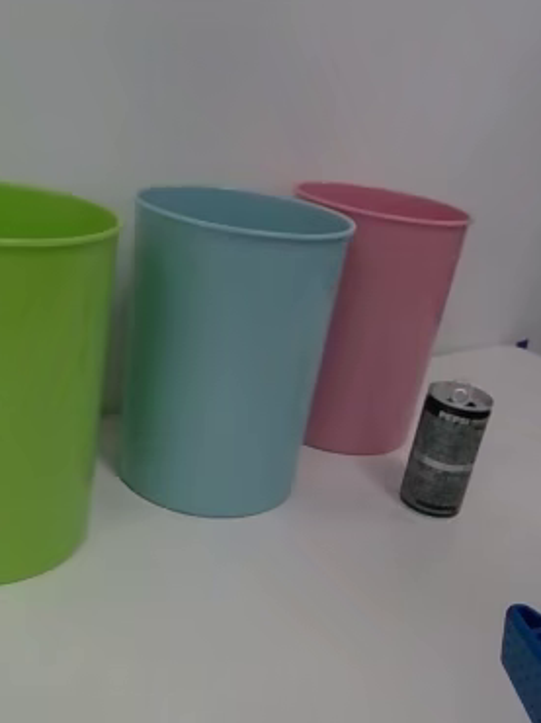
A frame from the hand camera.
how far is the point at 249,452 from the point at 383,477 in real life
Answer in a sentence.

That's roughly 17 cm.

depth from camera for the point at 184,425
Tell me briefly.

Maybe 53 cm.

need distance the point at 184,425 to the point at 342,370
Answer in a sentence.

My estimate is 18 cm.

Guess how far the point at 387,501 is from the lens. Tell me briefly.

About 63 cm.

Between the point at 383,477 and the point at 18,255, what's closest to the camera? Answer in a sentence.

That would be the point at 18,255.

How far does the point at 249,452 lie from the point of view of this shot? Tell me briefly.

Close to 54 cm.

Work out how far the point at 342,370 is from the camera's viewpoint. Answer in a sentence.

I'd estimate 66 cm.

